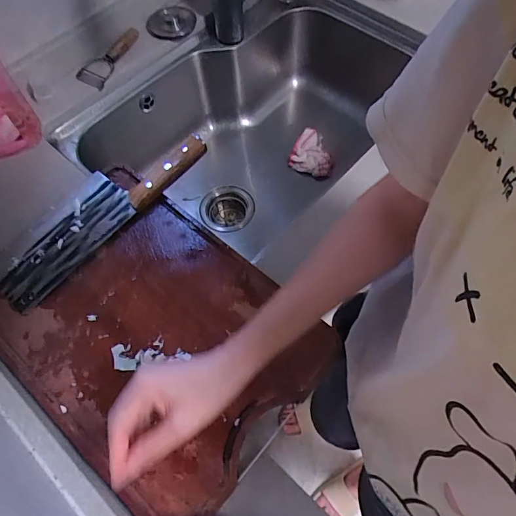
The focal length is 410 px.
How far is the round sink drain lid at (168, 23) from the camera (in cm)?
75.5
